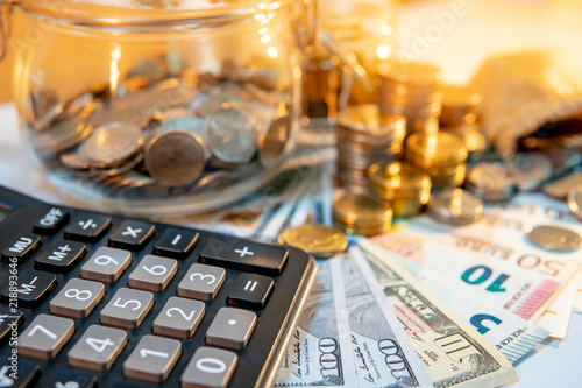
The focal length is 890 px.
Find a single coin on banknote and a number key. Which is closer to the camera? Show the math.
Single coin on banknote: pixel (316, 239), depth: about 30.2 cm
Number key: pixel (98, 348), depth: about 23.0 cm
Comparison: 23.0 < 30.2
Closer: number key
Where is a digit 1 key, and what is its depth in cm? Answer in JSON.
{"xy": [153, 359], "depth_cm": 22.8}
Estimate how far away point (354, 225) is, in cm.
31.1
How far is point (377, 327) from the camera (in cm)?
26.5
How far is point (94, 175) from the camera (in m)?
0.300
